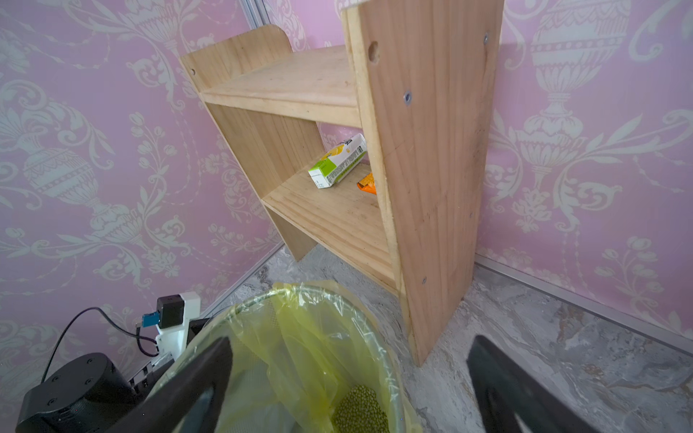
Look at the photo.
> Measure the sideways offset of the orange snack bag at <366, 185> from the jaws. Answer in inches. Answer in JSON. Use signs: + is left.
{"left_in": -1.3}
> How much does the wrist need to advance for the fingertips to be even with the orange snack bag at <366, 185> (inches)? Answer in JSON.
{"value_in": 13.4}
